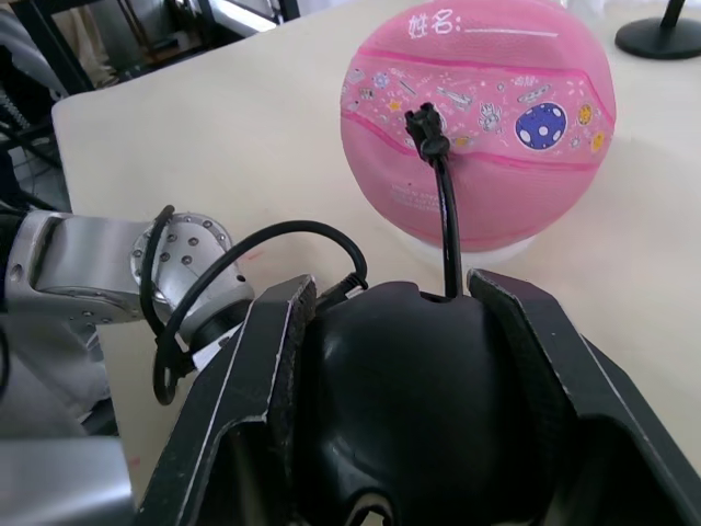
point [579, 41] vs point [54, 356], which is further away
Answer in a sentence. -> Point [54, 356] is deeper.
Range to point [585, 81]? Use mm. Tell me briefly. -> Approximately 221 mm.
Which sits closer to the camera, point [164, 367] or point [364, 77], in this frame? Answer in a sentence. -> That's point [164, 367].
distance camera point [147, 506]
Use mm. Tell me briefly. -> Estimated at 51 mm.
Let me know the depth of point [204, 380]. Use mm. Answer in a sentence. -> Its depth is about 63 mm.
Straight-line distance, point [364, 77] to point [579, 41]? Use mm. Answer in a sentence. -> It comes to 122 mm.
